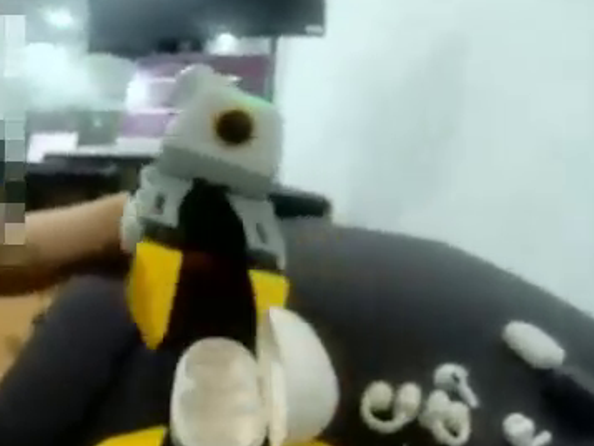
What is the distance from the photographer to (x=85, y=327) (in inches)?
6.66

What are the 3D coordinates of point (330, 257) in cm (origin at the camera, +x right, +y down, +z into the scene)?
(4.2, 4.2, 44.3)

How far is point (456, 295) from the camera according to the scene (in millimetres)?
371

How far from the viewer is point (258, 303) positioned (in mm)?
147

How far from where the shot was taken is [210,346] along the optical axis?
0.116 meters

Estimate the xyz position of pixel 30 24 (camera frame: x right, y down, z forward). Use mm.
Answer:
(-1775, -1578, 1720)

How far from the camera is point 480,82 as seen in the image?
695mm

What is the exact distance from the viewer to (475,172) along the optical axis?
2.398ft

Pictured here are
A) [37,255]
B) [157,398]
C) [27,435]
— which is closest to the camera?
[27,435]

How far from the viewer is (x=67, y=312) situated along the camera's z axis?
0.181 meters

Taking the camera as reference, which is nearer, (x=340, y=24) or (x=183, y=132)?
(x=183, y=132)

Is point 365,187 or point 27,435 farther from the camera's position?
point 365,187

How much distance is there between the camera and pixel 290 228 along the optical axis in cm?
60.1

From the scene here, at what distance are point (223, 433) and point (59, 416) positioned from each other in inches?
2.87

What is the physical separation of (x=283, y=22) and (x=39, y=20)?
2370mm

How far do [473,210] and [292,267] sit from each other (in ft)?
1.825

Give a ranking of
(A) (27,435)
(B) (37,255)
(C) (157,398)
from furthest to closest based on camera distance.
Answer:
1. (B) (37,255)
2. (C) (157,398)
3. (A) (27,435)

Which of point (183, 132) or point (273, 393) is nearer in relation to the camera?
point (273, 393)

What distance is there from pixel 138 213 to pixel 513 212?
0.695m

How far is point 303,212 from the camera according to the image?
54.72 inches

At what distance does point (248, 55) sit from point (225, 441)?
0.777 meters

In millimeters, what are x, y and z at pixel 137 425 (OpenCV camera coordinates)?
(-58, 76, 106)

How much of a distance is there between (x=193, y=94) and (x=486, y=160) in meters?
0.698
